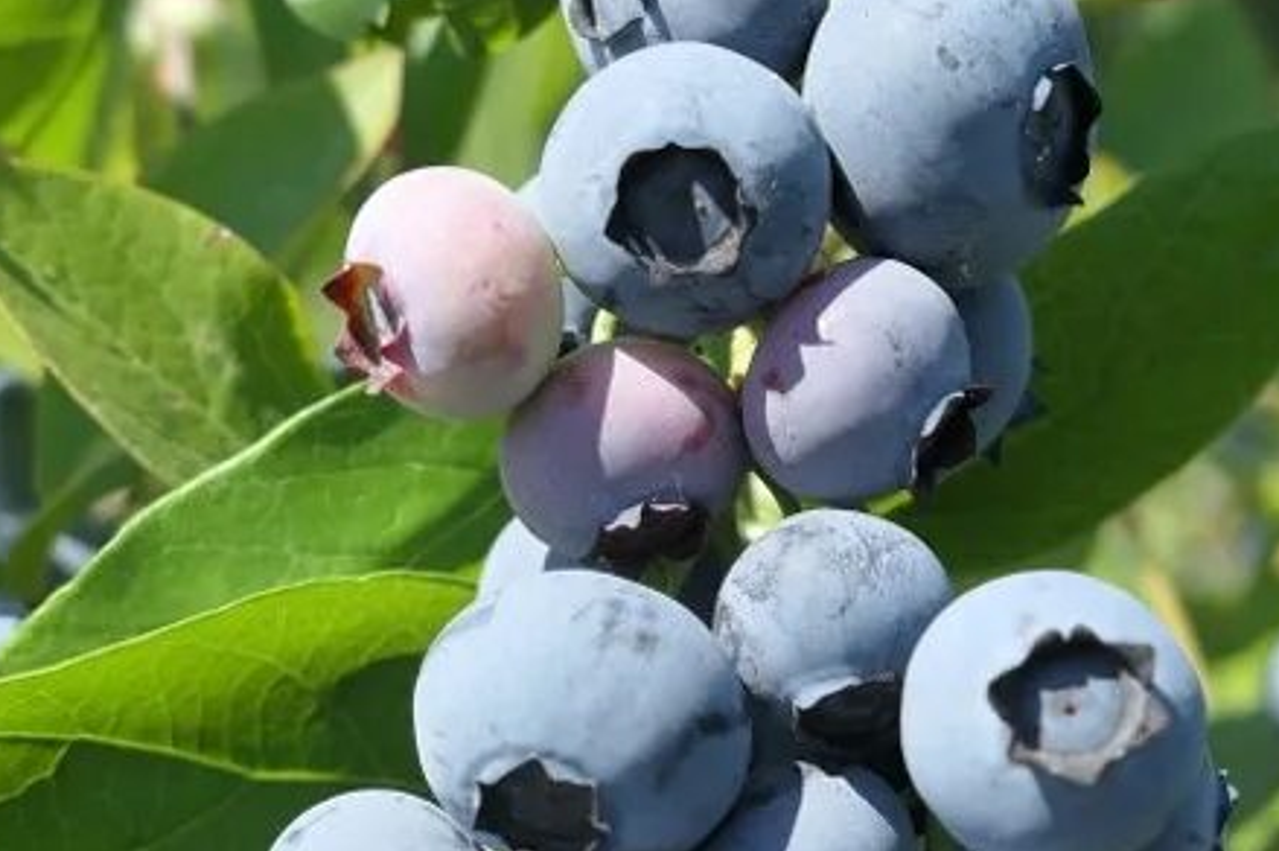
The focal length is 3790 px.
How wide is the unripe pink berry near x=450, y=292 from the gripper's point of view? Around 1.2 cm, I'd say.
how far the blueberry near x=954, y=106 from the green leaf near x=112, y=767 It comes to 5.5 cm.
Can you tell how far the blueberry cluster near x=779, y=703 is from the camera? Approximately 18.5 cm.
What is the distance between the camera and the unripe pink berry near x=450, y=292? Roughly 18.4 cm from the viewpoint.
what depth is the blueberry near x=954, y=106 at Roughly 18.4 cm.
